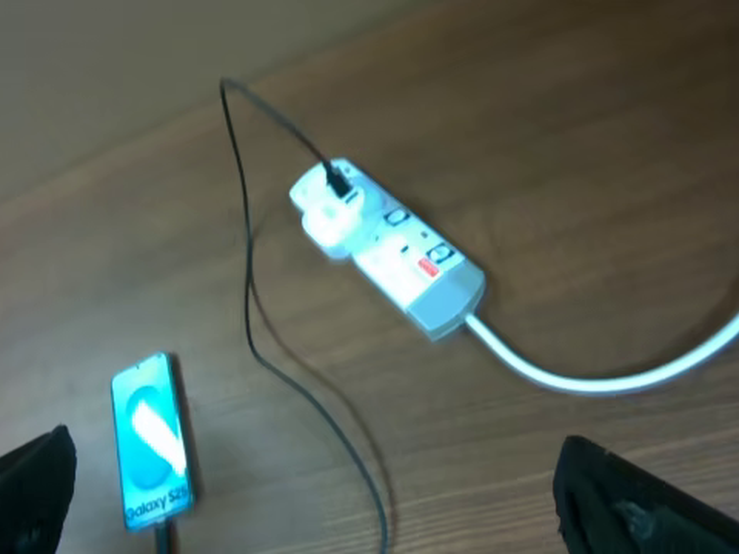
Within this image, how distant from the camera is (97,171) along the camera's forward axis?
627 mm

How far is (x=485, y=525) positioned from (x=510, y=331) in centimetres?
13.8

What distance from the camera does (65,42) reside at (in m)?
0.507

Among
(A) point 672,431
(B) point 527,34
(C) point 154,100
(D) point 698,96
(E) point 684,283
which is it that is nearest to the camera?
(A) point 672,431

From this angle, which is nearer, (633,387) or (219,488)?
(633,387)

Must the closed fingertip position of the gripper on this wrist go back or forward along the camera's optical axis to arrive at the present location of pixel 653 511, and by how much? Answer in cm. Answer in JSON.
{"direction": "back", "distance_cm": 2.1}

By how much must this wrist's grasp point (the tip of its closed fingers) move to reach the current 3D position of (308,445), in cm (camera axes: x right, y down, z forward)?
(-3.9, 10.0, 30.1)

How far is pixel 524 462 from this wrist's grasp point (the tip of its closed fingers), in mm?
298

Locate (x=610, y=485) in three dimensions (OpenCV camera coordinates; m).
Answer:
(0.037, 0.033, 0.082)

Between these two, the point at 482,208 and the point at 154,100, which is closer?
the point at 482,208

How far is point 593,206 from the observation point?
1.388 ft

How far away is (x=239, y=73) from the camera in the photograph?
0.603 meters

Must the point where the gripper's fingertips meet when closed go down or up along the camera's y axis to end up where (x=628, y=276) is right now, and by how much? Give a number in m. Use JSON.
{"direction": "up", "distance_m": 0.035}

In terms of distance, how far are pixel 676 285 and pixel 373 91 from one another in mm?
344

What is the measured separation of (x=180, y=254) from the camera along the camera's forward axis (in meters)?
0.522

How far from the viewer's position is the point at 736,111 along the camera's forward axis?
1.404 ft

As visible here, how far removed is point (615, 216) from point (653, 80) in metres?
0.142

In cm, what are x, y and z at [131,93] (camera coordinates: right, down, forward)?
(-29.2, -22.6, 58.2)

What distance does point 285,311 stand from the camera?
0.456 m

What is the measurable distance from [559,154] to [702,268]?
143 millimetres

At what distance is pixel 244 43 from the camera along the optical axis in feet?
1.881

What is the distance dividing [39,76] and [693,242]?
0.661 metres

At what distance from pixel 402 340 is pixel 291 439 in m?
0.121

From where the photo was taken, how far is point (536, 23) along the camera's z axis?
52.7 centimetres

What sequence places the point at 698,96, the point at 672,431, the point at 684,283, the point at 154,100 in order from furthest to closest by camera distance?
the point at 154,100 → the point at 698,96 → the point at 684,283 → the point at 672,431

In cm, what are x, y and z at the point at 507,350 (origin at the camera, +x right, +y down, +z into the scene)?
(9.9, 5.3, 37.5)

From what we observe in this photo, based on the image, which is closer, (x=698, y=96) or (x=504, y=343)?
(x=504, y=343)
